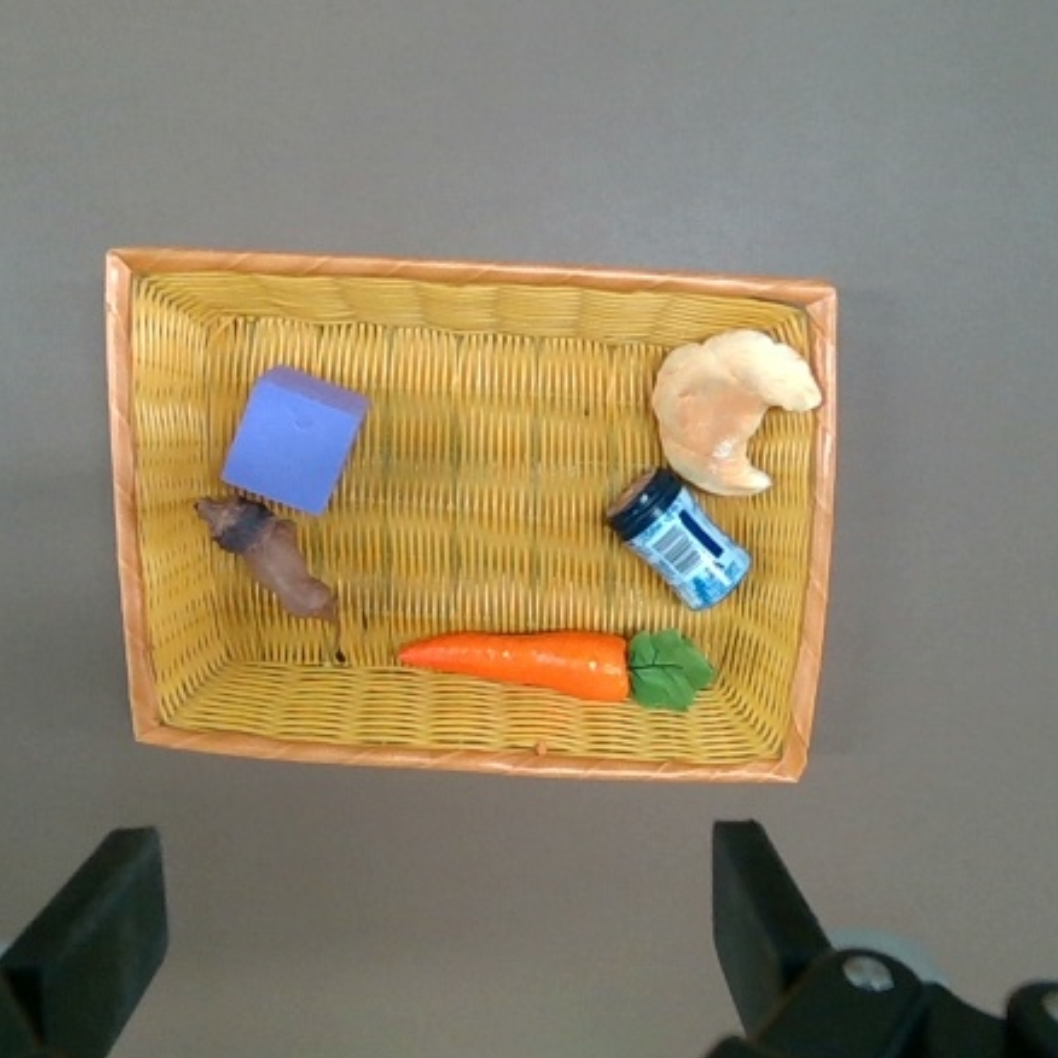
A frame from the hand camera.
[request] will need to grip the basket at (506, 378), how wide is it
[cm] Round it.
[reply] 39 centimeters.
[request] what is distance of the basket at (506, 378) to the camera
[cm] Round it.
[reply] 56 centimeters.
